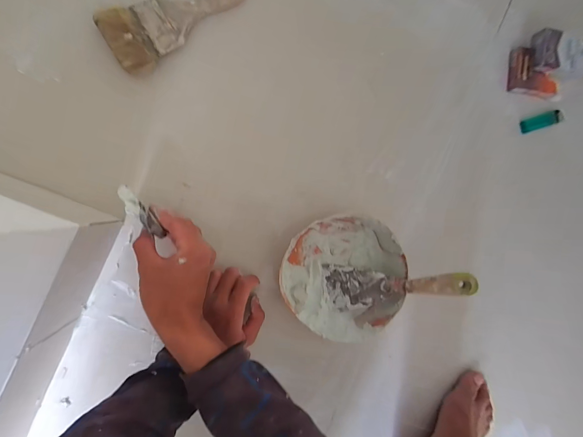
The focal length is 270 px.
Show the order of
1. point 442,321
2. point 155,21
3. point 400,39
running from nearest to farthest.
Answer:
point 155,21, point 400,39, point 442,321

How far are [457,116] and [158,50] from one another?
0.47 meters

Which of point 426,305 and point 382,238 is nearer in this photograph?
point 382,238

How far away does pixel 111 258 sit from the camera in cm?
35.2

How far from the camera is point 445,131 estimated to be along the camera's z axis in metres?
0.45

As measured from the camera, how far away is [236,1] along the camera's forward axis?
1.198 ft

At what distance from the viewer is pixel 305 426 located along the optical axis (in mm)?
251

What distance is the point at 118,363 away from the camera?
36.2 cm

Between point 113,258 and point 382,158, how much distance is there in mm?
409

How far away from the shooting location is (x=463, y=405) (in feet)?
1.43

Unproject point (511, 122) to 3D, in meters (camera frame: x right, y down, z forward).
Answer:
(0.373, -0.163, 0.454)

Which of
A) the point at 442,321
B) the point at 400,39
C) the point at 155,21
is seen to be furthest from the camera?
the point at 442,321

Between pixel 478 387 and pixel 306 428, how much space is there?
14.36 inches

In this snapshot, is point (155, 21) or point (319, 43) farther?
point (319, 43)

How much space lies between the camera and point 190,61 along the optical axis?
35.8cm

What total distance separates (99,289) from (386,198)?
43.0 cm

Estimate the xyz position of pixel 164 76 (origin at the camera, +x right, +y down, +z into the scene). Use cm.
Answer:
(-16.6, -18.5, 34.8)

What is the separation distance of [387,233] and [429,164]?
0.15 metres

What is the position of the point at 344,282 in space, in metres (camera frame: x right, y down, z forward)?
(0.077, 0.093, 0.389)

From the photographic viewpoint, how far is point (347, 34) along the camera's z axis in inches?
16.07

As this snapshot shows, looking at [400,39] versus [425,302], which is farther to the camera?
[425,302]

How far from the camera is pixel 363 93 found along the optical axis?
1.357 feet

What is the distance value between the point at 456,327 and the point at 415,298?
0.267 ft
